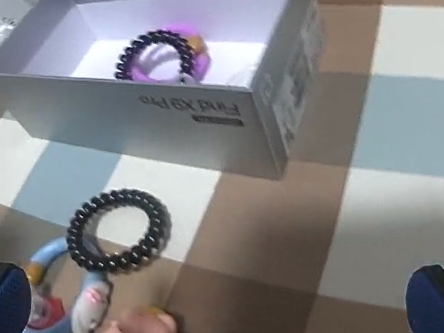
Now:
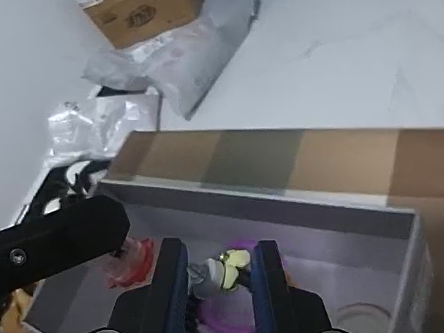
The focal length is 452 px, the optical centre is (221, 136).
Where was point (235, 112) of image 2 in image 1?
hidden
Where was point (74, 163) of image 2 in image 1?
hidden
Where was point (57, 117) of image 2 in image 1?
out of view
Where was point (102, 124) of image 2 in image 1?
hidden
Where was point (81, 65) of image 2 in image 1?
out of view
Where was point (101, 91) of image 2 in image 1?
hidden
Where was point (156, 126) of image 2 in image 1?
hidden
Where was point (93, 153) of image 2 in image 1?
hidden
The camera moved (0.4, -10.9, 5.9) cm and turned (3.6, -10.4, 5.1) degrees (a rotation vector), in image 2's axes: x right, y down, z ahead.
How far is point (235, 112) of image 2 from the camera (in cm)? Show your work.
Same point in image 1: hidden, so can't triangulate
Estimated depth ≈ 100.2 cm
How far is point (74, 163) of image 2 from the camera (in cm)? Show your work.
Same point in image 1: hidden, so can't triangulate
Estimated depth ≈ 108.1 cm
